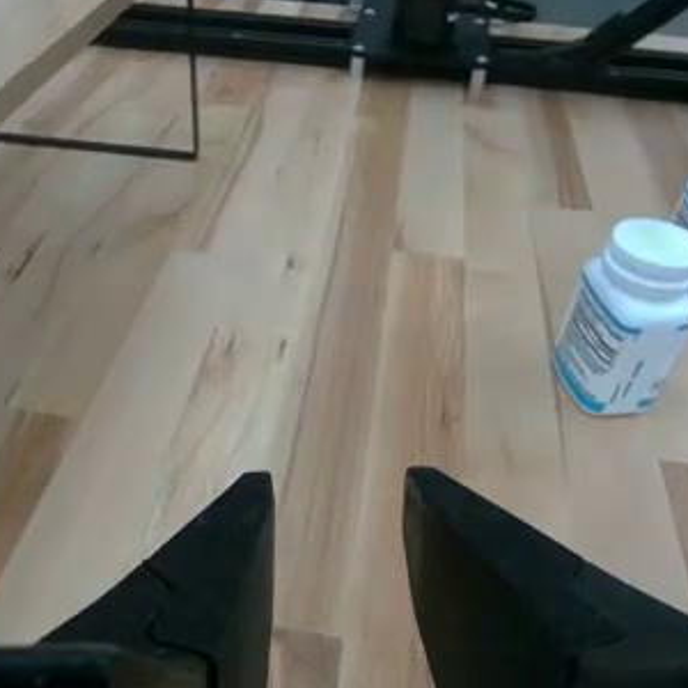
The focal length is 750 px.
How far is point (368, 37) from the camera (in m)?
0.677
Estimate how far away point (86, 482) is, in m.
0.320
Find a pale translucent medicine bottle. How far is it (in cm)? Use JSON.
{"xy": [631, 313], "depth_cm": 32.0}
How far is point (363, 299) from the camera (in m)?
0.424
